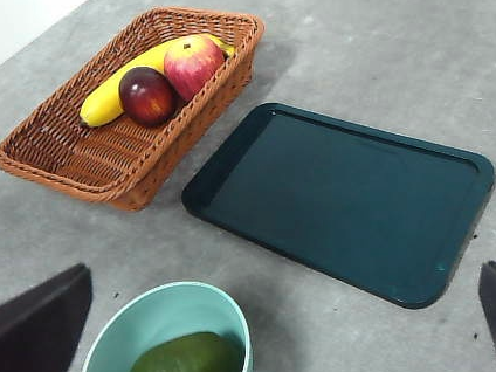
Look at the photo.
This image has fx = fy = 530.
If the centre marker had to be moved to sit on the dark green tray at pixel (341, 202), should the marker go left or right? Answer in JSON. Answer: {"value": "right"}
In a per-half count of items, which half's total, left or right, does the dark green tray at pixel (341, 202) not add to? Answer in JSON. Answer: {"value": "left"}
